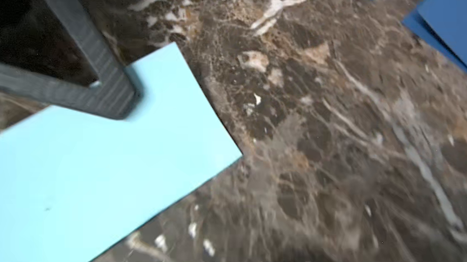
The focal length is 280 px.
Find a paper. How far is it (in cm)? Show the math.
Location: (4, 219)
Edge pixels: (12, 126), (92, 258)
Size in pixels = √((92 - 12)² + (258 - 126)²) = 154 px
True size ≈ 6.0 cm
Distance = focal length · true size / size in pixels = 280 · 6.0 / 154 = 10.9 cm
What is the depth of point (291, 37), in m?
0.162
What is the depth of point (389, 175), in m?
0.133
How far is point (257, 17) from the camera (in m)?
0.167
